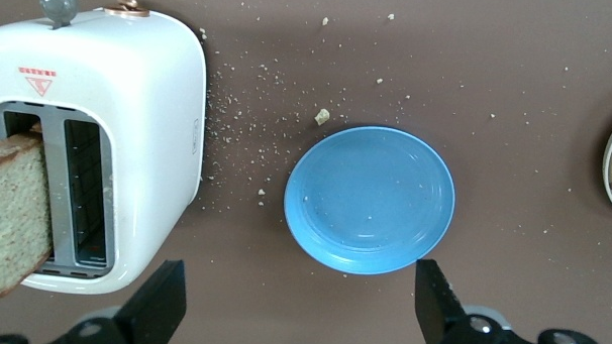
The gripper is lined up with the toaster once it moves 14 cm left and 8 cm up.
The axial distance from the jaws to the toaster is 11 cm.
The blue plate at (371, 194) is at a depth of 47 cm.
